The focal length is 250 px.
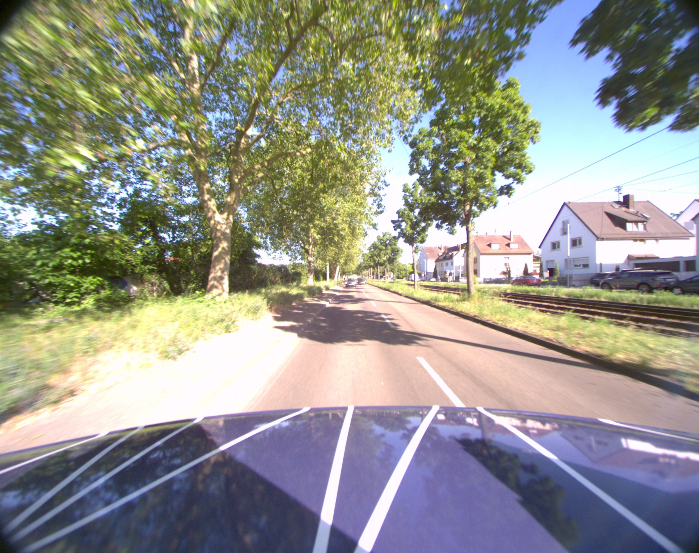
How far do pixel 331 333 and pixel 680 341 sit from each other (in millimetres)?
9260

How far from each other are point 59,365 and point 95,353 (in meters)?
0.83

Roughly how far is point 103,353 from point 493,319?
366 inches

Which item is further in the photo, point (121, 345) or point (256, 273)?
point (256, 273)

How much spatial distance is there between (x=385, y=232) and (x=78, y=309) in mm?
36999

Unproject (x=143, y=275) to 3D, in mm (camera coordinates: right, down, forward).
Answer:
(-11031, -52, 13580)

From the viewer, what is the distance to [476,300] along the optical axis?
11070 millimetres

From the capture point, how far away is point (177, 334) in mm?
5450

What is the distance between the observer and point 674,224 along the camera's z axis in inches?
1267

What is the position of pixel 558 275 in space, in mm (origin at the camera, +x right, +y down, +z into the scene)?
(27712, -105, 33002)

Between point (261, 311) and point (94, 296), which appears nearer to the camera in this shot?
point (261, 311)

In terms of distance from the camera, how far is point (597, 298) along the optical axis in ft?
45.3

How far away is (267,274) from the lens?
28863mm

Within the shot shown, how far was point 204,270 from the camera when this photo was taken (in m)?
17.4

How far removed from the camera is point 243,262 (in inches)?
830

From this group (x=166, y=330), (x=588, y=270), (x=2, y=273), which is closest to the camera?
(x=166, y=330)

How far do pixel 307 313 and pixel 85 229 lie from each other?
341 inches

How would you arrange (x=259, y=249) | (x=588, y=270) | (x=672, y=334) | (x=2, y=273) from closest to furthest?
1. (x=672, y=334)
2. (x=2, y=273)
3. (x=259, y=249)
4. (x=588, y=270)

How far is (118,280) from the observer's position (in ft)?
40.0

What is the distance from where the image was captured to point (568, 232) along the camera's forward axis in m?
35.7

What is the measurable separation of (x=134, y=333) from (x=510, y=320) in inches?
393

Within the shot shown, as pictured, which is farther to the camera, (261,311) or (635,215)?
(635,215)

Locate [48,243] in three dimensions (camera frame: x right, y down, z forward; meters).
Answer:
(-10.26, -1.11, 8.66)
